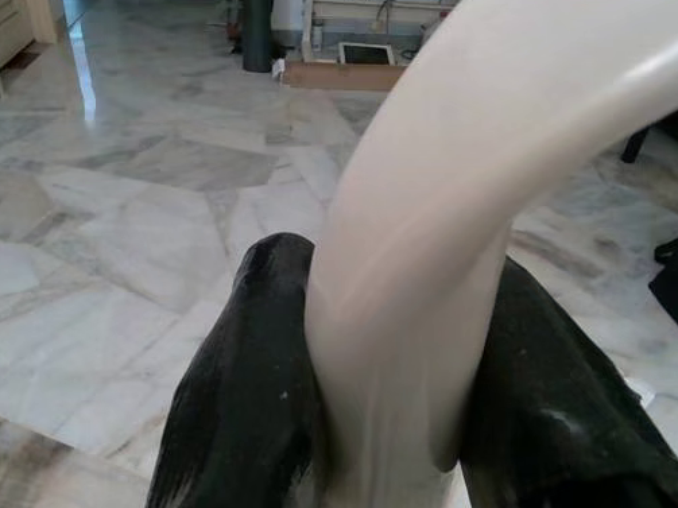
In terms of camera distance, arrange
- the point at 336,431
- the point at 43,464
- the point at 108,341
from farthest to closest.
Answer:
the point at 108,341
the point at 43,464
the point at 336,431

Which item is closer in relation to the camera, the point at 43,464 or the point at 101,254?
the point at 43,464

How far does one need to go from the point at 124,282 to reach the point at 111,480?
1.629ft

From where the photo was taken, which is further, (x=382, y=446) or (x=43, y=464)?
(x=43, y=464)

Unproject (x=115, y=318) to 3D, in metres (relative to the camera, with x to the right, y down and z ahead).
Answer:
(-0.474, 0.137, 1.117)

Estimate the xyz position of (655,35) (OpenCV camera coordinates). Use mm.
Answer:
(35, -24, 63)

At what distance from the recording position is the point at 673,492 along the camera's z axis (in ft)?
0.225

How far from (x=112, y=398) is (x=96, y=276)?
366 millimetres

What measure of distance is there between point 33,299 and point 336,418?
1.265m

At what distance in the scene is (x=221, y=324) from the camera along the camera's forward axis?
7.1cm

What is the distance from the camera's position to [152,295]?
1186 millimetres

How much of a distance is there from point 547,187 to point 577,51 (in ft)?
0.054

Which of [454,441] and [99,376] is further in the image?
[99,376]

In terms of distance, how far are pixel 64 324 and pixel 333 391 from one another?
3.875 ft

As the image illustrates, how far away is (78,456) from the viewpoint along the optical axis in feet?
2.828

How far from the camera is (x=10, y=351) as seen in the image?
101.8 cm

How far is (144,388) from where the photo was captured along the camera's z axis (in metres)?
0.979

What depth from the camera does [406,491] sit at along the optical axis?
74 mm

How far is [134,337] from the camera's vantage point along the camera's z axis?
1.080 metres

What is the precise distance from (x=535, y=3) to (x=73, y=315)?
3.956ft

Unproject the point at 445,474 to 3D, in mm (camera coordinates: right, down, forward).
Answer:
(15, 31, 76)

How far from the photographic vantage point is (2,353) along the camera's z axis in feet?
3.312

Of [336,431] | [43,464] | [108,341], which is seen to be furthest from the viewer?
[108,341]
